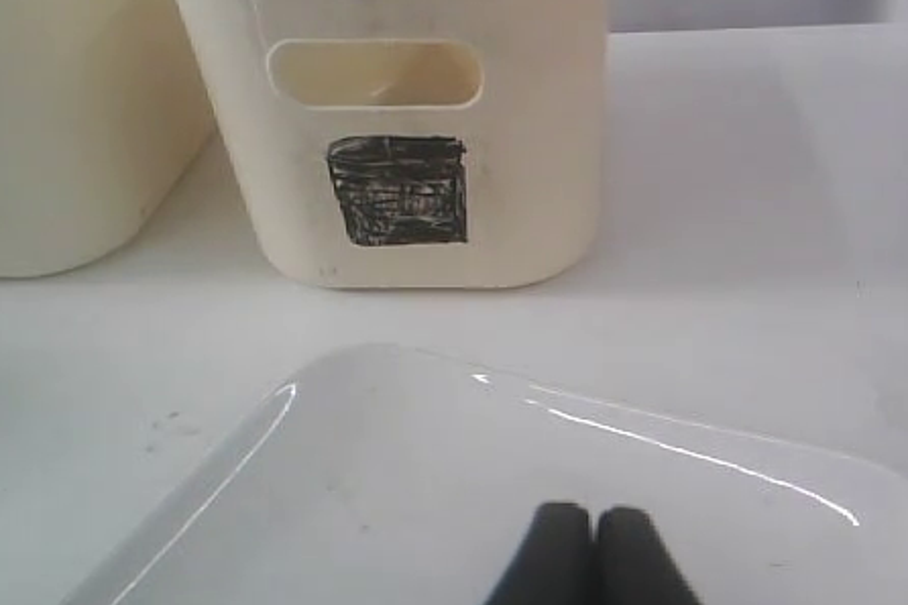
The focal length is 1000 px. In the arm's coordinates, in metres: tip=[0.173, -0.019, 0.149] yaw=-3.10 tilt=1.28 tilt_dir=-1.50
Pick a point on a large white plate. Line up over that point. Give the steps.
Large white plate: pixel (452, 571)
Where the gripper would land: below the picture
Gap right in the picture ≈ -0.056 m
Gap up in the picture ≈ 0.132 m
Picture right, in the arm's axes = (cos(yaw), sin(yaw)) = (cos(-3.10), sin(-3.10)) = (-0.999, -0.042)
Picture up, in the arm's axes = (-sin(yaw), cos(yaw)) = (0.042, -0.999)
Move = gap right * picture right + gap up * picture up = -0.056 * (-0.999, -0.042) + 0.132 * (0.042, -0.999) = (0.061, -0.130) m
Target = tip + move = (0.173, -0.019) + (0.061, -0.130) = (0.234, -0.149) m
Distance to move = sqrt(0.061^2 + (-0.130)^2) = 0.144 m
Lined up before the move (within 0.02 m)? 0.144 >= 0.02, so no
